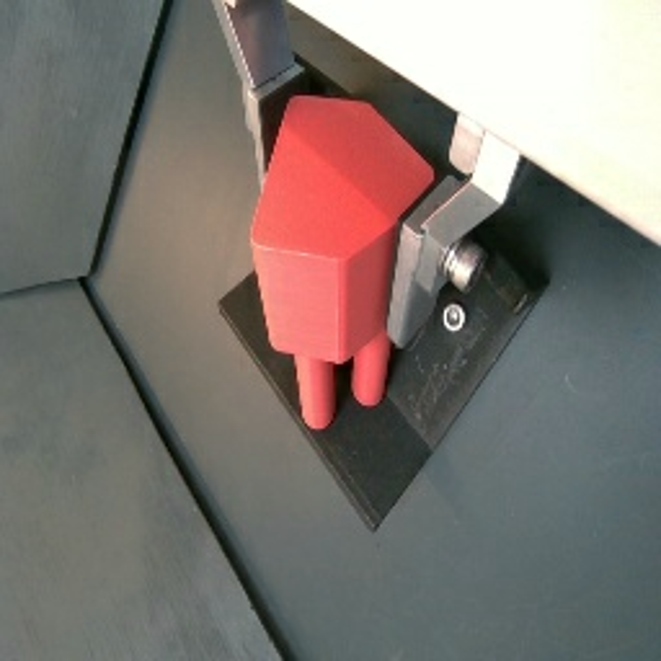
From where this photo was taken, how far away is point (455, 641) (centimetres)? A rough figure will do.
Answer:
Roughly 20 centimetres
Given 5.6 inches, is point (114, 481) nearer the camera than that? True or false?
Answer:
False
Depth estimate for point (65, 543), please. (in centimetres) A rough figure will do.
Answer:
Roughly 28 centimetres
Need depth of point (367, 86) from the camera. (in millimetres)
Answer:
Roughly 203 millimetres
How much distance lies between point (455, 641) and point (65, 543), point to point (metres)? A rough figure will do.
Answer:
Roughly 0.26 metres
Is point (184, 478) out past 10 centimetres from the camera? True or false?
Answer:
True
